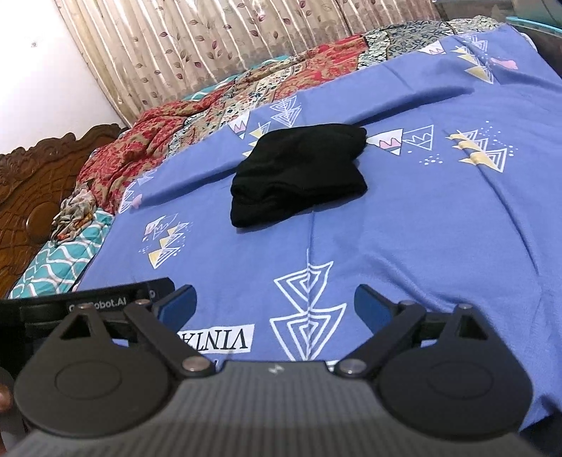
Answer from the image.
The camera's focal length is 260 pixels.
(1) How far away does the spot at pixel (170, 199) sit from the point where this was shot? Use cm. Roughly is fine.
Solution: 73 cm
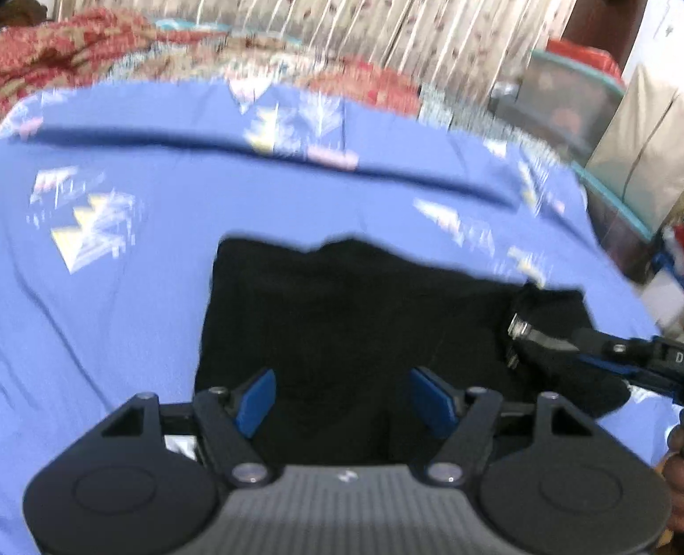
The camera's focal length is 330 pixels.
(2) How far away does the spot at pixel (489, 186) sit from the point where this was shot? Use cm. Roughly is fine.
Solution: 61 cm
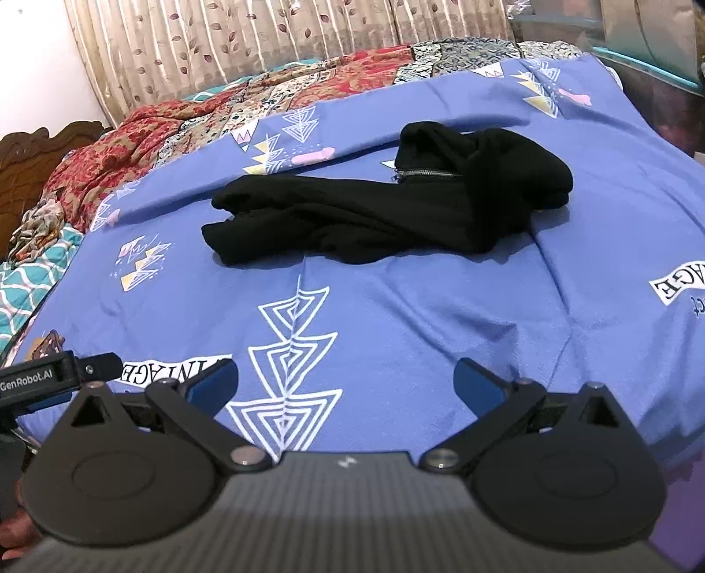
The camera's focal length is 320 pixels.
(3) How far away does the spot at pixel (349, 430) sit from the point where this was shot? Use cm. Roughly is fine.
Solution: 20 cm
